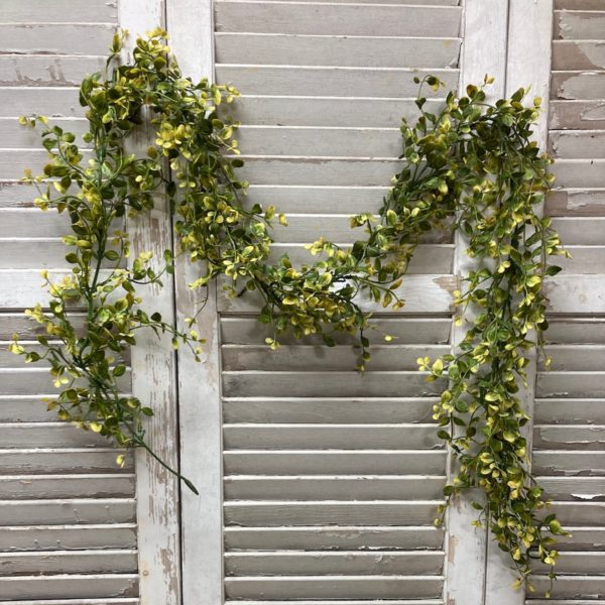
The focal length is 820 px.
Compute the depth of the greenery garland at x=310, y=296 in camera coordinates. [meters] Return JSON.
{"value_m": 0.928}

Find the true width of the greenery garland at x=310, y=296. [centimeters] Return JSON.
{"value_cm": 62.0}

